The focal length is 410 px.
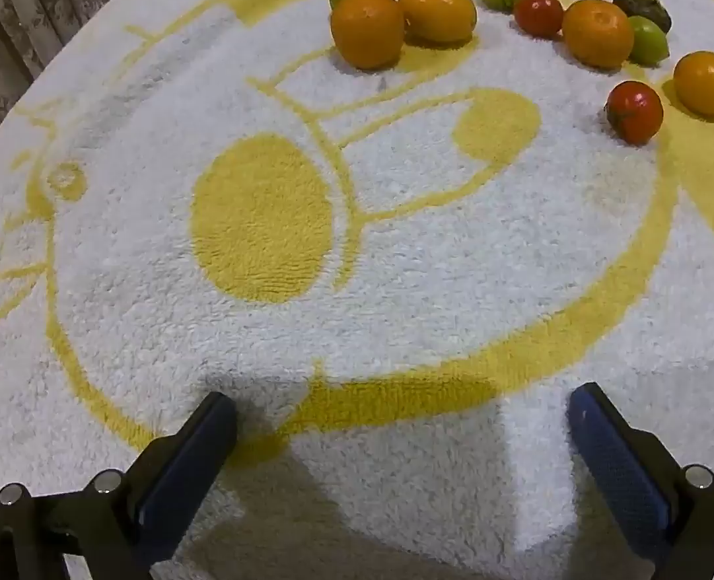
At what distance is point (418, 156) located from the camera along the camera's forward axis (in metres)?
0.148

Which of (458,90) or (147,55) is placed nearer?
(458,90)

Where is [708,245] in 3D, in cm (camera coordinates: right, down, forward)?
(13.6, -1.7, 11.4)

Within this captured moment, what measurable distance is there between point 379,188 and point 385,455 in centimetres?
9.0

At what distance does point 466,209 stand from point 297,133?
0.078m

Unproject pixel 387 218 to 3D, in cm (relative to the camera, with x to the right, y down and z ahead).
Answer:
(1.0, -2.4, 13.6)

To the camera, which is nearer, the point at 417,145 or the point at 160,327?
the point at 160,327

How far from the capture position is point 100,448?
0.110 m

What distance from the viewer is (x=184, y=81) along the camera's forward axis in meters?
0.191

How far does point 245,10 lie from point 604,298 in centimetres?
26.7

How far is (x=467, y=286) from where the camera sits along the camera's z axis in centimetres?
12.2

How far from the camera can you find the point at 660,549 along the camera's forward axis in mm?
47

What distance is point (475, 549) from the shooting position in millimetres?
89

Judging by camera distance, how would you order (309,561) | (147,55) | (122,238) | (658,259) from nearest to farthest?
(309,561)
(658,259)
(122,238)
(147,55)

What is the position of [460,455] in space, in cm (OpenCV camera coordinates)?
(2.7, 4.5, 10.1)

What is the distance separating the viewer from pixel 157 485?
6.9 cm

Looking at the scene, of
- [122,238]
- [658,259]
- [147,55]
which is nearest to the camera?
[658,259]

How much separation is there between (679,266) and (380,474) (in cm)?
12.5

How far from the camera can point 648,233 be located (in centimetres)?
12.1

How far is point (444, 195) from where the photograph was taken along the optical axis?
5.45 inches

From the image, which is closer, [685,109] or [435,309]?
[435,309]

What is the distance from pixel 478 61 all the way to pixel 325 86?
7.8 centimetres

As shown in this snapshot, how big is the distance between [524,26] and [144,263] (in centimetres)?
21.6
